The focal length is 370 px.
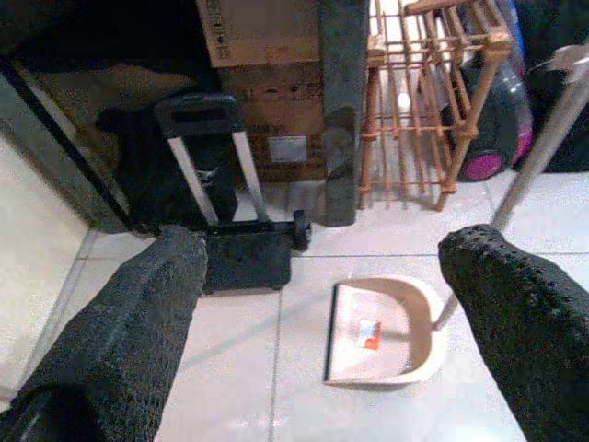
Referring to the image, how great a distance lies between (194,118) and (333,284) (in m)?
0.50

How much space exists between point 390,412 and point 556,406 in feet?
2.59

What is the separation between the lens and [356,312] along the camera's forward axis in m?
0.86

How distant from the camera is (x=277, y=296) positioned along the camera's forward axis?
912mm

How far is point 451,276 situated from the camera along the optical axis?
10.3cm

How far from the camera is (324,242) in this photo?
0.99 m

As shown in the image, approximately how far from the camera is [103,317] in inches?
2.55

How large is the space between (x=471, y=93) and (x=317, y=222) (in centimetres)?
49.3

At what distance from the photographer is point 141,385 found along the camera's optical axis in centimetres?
6.8

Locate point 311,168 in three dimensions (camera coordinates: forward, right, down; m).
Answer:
(1.081, 0.053, -0.148)

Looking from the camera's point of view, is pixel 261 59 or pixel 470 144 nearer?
pixel 261 59

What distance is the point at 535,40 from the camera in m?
0.88

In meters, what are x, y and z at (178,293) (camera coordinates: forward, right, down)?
(0.084, -0.026, 0.016)

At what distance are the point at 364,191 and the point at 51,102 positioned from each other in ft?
2.57

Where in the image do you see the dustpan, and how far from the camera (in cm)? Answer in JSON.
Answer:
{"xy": [382, 330], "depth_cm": 83.0}

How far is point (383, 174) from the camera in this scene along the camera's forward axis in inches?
43.03

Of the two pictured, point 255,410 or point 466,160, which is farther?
point 466,160
